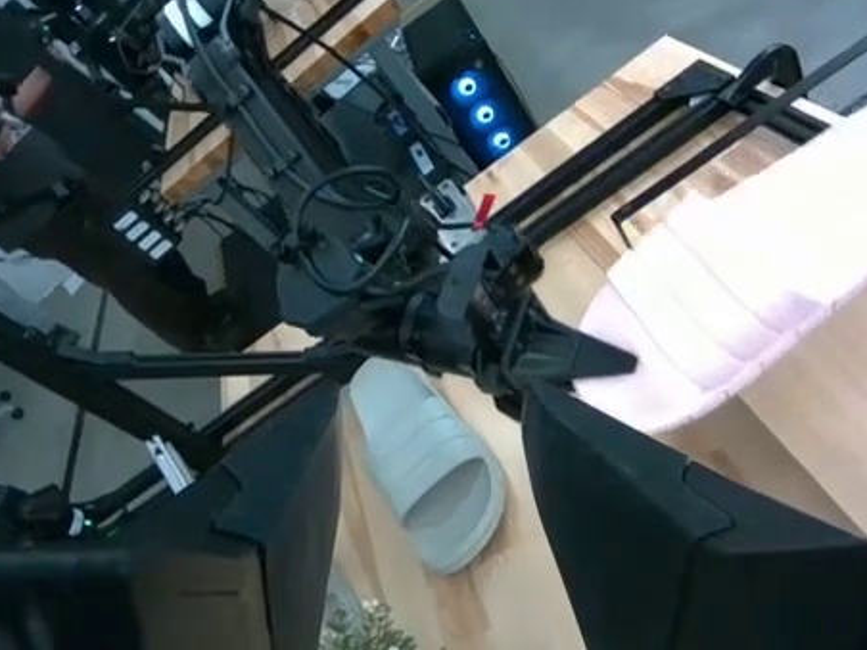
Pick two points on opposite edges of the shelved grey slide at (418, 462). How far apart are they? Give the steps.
Physical span ≈ 9.5 cm
Edge pixels: (379, 486), (471, 430)
Apparent span = √((471 - 379)² + (486 - 430)²) = 108 px
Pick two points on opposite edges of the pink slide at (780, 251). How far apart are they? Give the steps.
Physical span ≈ 8.3 cm
Edge pixels: (732, 190), (830, 313)
Apparent span = √((830 - 732)² + (313 - 190)²) = 157 px
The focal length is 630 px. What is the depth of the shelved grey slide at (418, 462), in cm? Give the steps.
Distance from the camera = focal length · physical span / apparent span = 630 · 9.5 / 108 = 55.4 cm
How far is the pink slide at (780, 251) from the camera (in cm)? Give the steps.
Distance from the camera = focal length · physical span / apparent span = 630 · 8.3 / 157 = 33.3 cm
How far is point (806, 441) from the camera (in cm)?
38.9
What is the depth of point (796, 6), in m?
1.819
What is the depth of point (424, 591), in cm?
53.3
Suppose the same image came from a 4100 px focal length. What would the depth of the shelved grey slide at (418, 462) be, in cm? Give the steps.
Distance from the camera = focal length · physical span / apparent span = 4100 · 9.5 / 108 = 360.6 cm
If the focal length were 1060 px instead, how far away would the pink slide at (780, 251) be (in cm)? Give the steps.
Distance from the camera = focal length · physical span / apparent span = 1060 · 8.3 / 157 = 56.0 cm
